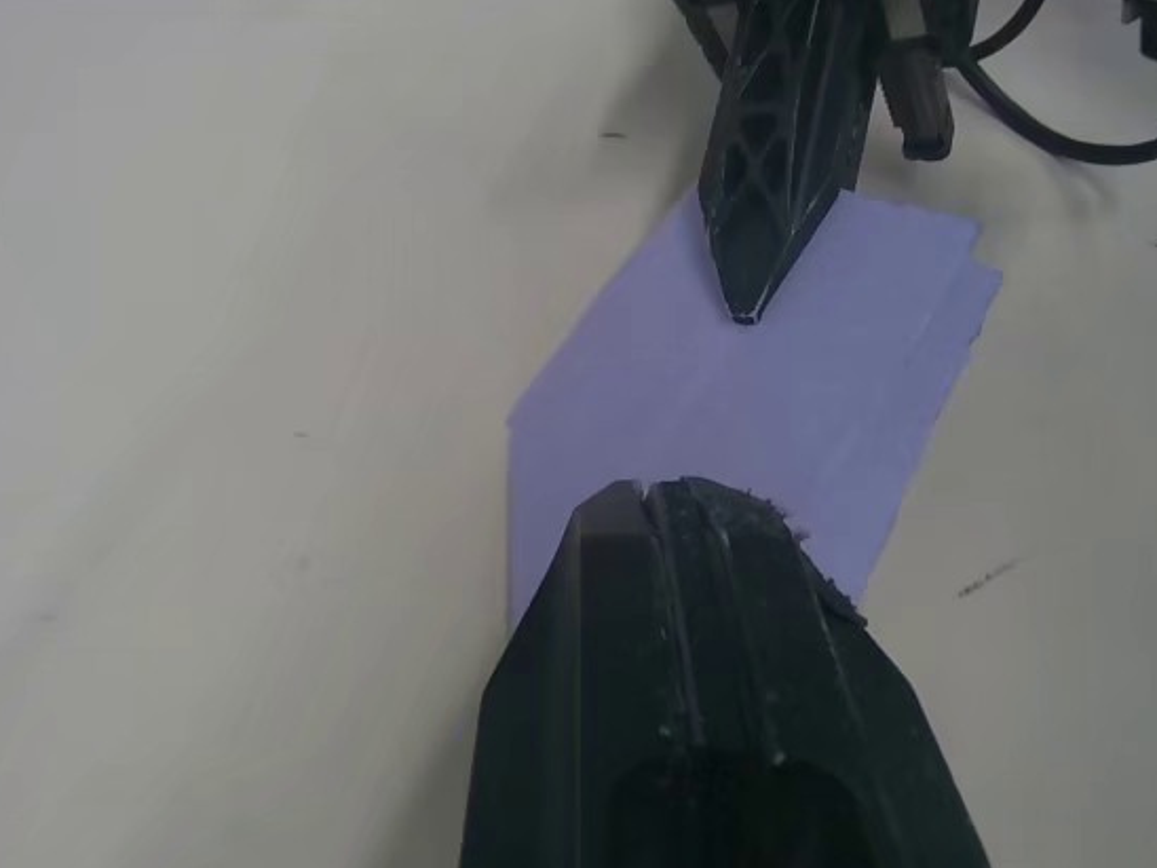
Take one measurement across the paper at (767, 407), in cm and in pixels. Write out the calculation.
Real size ≈ 8.4 cm
Opposite edges: (515, 410), (941, 405)
Apparent size = √((941 - 515)² + (410 - 405)²) = 426 px
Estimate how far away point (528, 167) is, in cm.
23.3
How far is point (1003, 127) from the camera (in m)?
0.251
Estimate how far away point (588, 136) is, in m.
0.242
